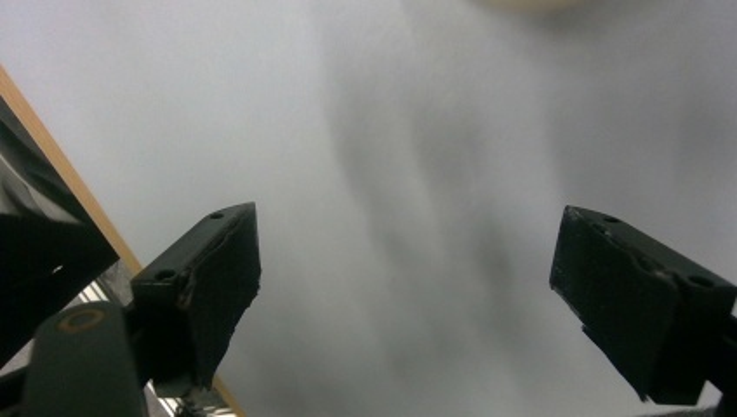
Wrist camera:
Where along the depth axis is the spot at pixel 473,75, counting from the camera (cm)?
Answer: 12.5 cm
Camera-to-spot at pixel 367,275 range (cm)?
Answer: 16.4 cm
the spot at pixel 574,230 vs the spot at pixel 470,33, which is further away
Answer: the spot at pixel 470,33
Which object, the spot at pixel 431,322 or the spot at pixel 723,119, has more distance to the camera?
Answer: the spot at pixel 431,322
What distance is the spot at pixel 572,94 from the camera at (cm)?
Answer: 12.3 cm
